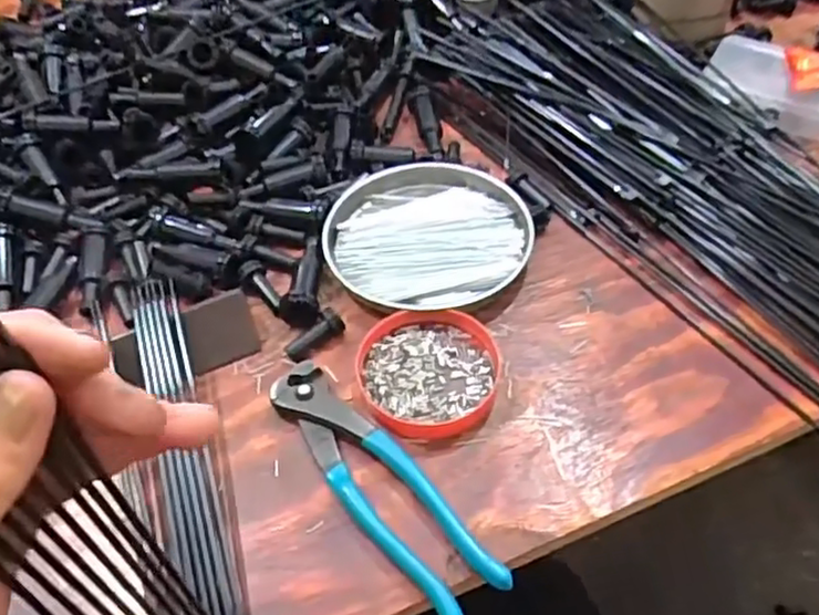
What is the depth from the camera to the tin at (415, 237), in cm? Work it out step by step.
Edge pixels: (321, 237), (535, 237)
Physical size parallel to the image plane ≈ 14.2 cm
Size in pixels = 535 - 321 = 214 px
Focal length ≈ 740 px
Depth = focal length * physical size / size in pixels = 740 * 14.2 / 214 = 49.1 cm
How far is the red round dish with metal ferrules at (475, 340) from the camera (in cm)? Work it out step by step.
Edge pixels: (356, 375), (501, 375)
Physical size parallel to the image plane ≈ 8.3 cm
Size in pixels = 501 - 356 = 145 px
Depth = focal length * physical size / size in pixels = 740 * 8.3 / 145 = 42.4 cm
